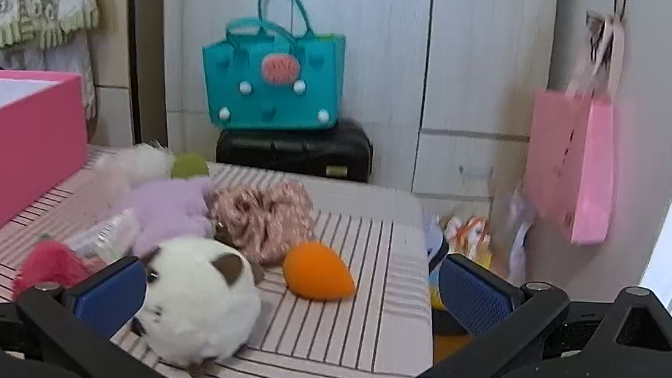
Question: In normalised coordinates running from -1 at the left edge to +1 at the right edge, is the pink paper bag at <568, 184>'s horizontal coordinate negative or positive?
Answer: positive

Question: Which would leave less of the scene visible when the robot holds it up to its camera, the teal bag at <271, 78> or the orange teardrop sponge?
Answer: the teal bag

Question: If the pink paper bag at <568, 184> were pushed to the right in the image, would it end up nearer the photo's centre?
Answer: no

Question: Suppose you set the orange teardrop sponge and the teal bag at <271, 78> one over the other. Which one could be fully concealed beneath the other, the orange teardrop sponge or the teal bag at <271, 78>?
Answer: the orange teardrop sponge

